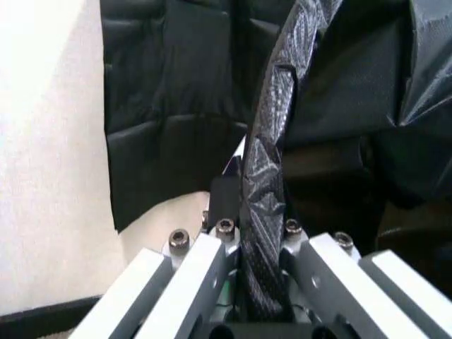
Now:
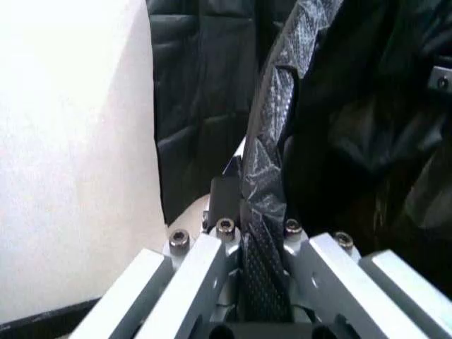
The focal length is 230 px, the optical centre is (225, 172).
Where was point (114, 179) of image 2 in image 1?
[59, 173]
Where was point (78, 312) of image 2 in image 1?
[8, 326]
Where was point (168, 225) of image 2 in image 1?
[118, 231]
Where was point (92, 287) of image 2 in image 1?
[28, 296]
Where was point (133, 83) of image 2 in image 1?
[86, 65]
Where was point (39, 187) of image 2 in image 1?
out of view
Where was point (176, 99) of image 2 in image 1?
[133, 89]
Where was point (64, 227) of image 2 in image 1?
out of view
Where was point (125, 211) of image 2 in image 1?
[73, 211]
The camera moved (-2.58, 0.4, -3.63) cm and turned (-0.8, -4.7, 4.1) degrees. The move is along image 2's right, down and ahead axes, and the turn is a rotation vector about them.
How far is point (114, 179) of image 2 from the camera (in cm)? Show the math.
In image 1: (59, 173)
Lens distortion: small
With the camera's turn undone = (59, 173) rotated by (0.8, 4.7, -4.1) degrees = (87, 180)
Parallax in x = 87 - 114 = -27 px
Pixels from centre = 87 - 225 = -138 px
Depth = (focal length * move right - pixels from centre * move ahead) / parallax = (230 * (-2.58) - (-138) * (-3.63)) / (-27) = (-593.4 - 500.94) / (-27) = -1094.34 / (-27) = 40.5 cm
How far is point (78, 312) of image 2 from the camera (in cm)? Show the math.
In image 1: (8, 326)
Lens distortion: small, but non-square pixels can throw off triangulation
Depth by eye ~ 45.2 cm
